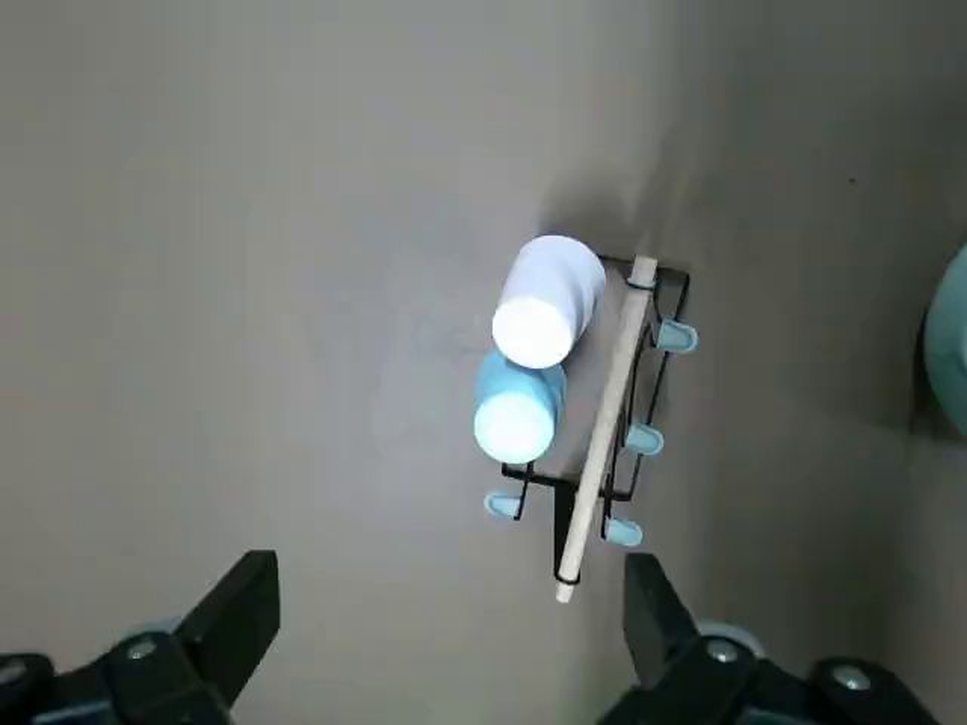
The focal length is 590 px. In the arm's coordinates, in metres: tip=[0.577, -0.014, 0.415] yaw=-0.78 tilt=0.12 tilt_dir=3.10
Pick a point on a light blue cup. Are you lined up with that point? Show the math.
Light blue cup: pixel (519, 399)
Where the gripper would land: (514, 363)
Error right in the image ≈ 0.004 m
Error up in the image ≈ -0.021 m
Image right, in the arm's axes = (cos(yaw), sin(yaw)) = (cos(-0.78), sin(-0.78)) = (0.711, -0.703)
Image up, in the arm's axes = (-sin(yaw), cos(yaw)) = (0.703, 0.711)
Move = error right · image right + error up · image up = 0.004 · (0.711, -0.703) + (-0.021) · (0.703, 0.711) = (-0.012, -0.018) m
Target = tip + move = (0.577, -0.014) + (-0.012, -0.018) = (0.565, -0.032) m
Length of the move = √((-0.012)² + (-0.018)²) = 0.022 m
Lined up (within 0.02 m)? 0.022 ≥ 0.02, so no
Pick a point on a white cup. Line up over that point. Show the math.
White cup: pixel (555, 280)
Where the gripper would land: (514, 363)
Error right in the image ≈ 0.029 m
Error up in the image ≈ 0.059 m
Image right, in the arm's axes = (cos(yaw), sin(yaw)) = (cos(-0.78), sin(-0.78)) = (0.711, -0.703)
Image up, in the arm's axes = (-sin(yaw), cos(yaw)) = (0.703, 0.711)
Move = error right · image right + error up · image up = 0.029 · (0.711, -0.703) + 0.059 · (0.703, 0.711) = (0.062, 0.022) m
Target = tip + move = (0.577, -0.014) + (0.062, 0.022) = (0.639, 0.008) m
Length of the move = √(0.062² + 0.022²) = 0.066 m
Already lined up (within 0.02 m)? 0.066 ≥ 0.02, so no
